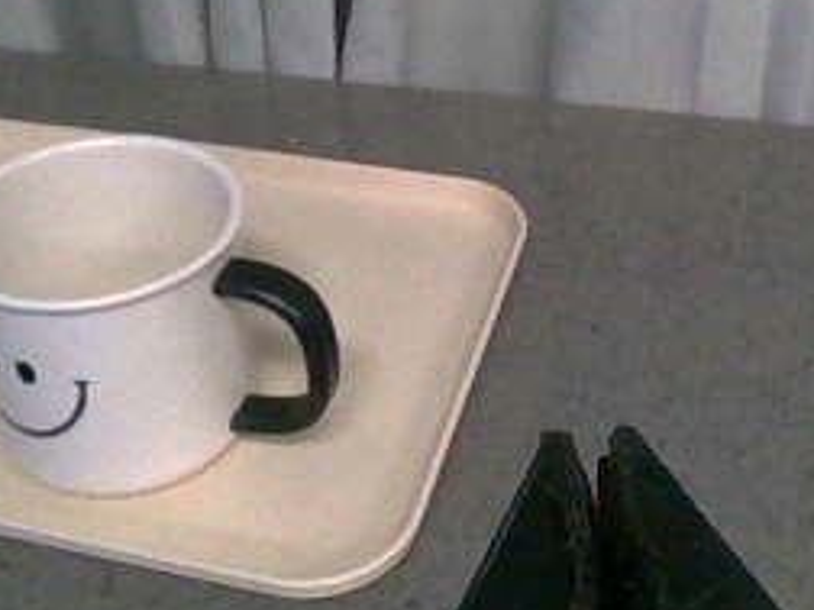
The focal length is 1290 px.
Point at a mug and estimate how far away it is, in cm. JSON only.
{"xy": [88, 263], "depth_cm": 45.2}
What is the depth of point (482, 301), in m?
0.515
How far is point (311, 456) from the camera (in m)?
0.439
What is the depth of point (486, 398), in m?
0.467
